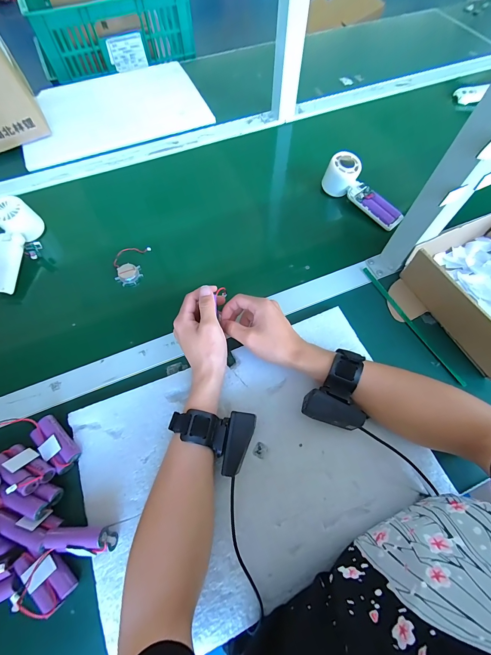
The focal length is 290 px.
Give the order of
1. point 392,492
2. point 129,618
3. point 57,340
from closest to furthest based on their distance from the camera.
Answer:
point 129,618, point 392,492, point 57,340

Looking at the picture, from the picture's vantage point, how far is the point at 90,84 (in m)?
0.72

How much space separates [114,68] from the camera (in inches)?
35.45

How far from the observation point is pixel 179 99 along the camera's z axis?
68.6 cm

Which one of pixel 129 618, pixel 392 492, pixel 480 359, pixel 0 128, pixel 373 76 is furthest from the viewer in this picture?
pixel 373 76

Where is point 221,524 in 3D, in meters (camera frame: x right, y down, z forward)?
(-0.027, 0.220, 0.322)

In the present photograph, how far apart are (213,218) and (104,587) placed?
2.848 ft

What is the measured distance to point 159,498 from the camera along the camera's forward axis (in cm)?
29.1

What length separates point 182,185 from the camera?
0.85 m

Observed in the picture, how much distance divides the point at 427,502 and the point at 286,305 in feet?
1.04

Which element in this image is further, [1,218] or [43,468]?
[1,218]

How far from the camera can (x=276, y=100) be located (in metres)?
0.63

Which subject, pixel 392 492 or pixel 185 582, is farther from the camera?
pixel 392 492

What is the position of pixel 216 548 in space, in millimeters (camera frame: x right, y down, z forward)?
(-31, 241, 316)

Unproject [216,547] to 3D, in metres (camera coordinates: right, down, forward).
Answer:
(-0.032, 0.241, 0.317)

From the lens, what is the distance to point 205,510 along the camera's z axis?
0.973ft

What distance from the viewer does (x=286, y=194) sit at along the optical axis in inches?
32.63

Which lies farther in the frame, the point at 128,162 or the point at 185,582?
the point at 128,162

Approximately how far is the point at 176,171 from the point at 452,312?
77.4 centimetres

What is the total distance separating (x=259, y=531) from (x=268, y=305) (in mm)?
257

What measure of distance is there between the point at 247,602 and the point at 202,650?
56 mm

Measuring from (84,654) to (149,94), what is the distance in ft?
3.23

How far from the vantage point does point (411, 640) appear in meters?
0.18
